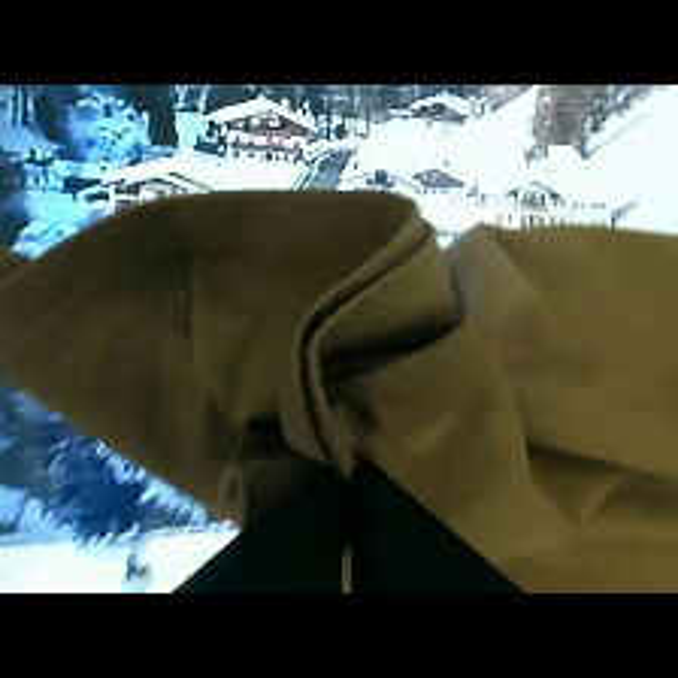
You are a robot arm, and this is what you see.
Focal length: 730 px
How far does the camera sit from the surface at (658, 204)?
Answer: I'd say 30.6cm.
Along the viewing direction, how far away is the surface at (573, 161)?
Answer: 29.1cm.
Let me know whether the surface at (249, 161) is farther from the camera than 10cm.
Answer: yes
How long would a straight line from the surface at (249, 161) to the surface at (225, 177) be?
Answer: Roughly 1.0cm in a straight line.
Range to the surface at (107, 470)?
Answer: I'd estimate 24.9cm.
